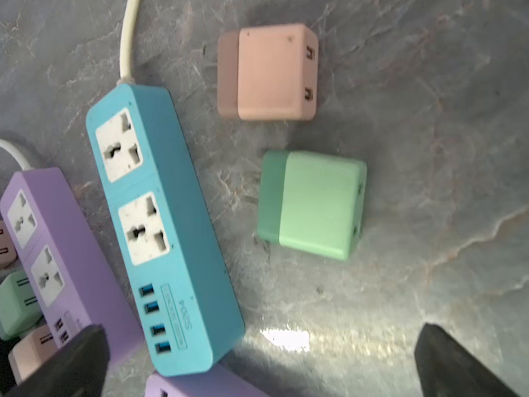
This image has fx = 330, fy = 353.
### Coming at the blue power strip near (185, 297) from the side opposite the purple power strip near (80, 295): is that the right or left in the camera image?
Right.

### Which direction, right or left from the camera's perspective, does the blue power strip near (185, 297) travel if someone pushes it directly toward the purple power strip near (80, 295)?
Left.

